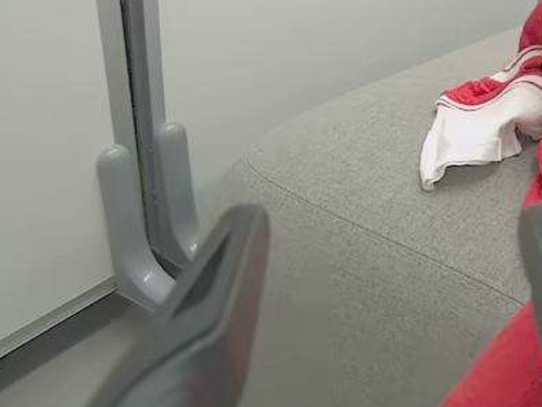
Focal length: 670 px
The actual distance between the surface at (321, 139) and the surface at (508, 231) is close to 182 mm.
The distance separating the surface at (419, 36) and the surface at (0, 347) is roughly 781 mm.
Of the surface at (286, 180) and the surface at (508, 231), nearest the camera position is the surface at (508, 231).
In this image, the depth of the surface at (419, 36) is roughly 1129 mm.
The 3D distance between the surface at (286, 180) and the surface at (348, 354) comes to 137 mm.
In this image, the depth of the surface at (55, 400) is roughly 788 mm.
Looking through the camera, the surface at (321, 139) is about 533 mm away.
